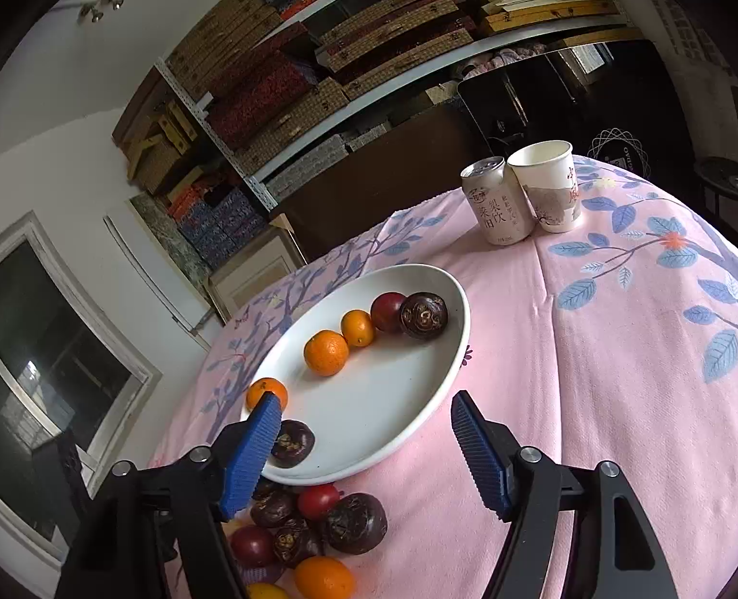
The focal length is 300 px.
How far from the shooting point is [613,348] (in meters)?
0.143

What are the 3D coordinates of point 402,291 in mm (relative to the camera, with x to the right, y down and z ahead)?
(37, -9, 327)

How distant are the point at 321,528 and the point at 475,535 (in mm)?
100

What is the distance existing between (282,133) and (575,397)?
1.227 meters

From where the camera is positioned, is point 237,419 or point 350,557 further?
point 237,419

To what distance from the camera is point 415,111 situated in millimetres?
987

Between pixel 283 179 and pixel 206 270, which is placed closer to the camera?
pixel 283 179

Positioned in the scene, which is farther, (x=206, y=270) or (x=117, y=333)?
(x=206, y=270)

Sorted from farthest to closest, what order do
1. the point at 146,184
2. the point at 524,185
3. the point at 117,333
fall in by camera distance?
the point at 146,184 → the point at 117,333 → the point at 524,185

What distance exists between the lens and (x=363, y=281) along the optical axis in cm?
36.3

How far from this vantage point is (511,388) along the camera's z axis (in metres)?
0.179

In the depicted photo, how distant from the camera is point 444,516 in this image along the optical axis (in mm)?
137

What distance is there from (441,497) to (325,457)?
102mm

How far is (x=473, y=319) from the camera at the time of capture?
252 mm

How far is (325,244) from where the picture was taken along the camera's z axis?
1.255m

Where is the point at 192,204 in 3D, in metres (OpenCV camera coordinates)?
(-0.949, -0.533, 1.349)

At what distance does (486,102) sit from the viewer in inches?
29.80

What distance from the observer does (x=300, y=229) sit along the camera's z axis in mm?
1249

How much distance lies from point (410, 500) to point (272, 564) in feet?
0.420

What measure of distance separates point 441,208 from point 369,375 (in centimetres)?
33.3

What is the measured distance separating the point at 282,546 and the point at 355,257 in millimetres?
440

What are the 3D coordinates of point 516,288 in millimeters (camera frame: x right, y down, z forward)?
(134, -11, 247)

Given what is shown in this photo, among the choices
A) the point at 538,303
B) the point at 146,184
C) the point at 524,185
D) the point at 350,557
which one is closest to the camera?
the point at 350,557
